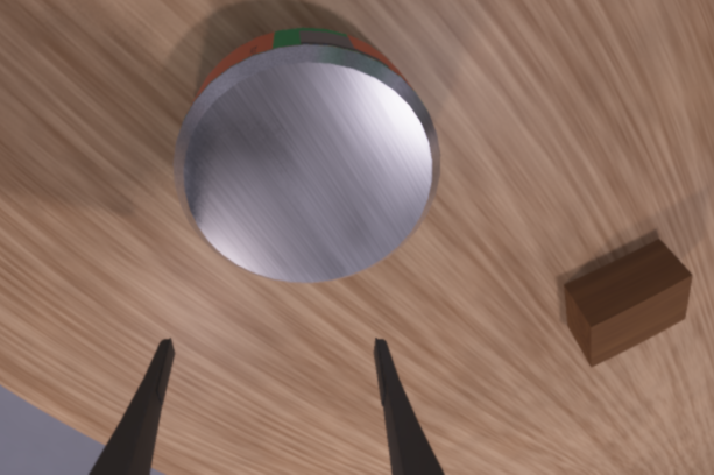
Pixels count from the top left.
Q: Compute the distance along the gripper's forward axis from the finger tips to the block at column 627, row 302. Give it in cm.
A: Approximately 3.8 cm
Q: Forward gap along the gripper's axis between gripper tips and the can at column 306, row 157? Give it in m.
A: Approximately 0.026 m
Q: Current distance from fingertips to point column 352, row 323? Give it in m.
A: Approximately 0.088 m
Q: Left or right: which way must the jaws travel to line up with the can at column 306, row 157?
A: Right
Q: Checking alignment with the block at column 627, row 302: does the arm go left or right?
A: Right
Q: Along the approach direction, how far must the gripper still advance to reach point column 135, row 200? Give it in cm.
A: Approximately 6.0 cm
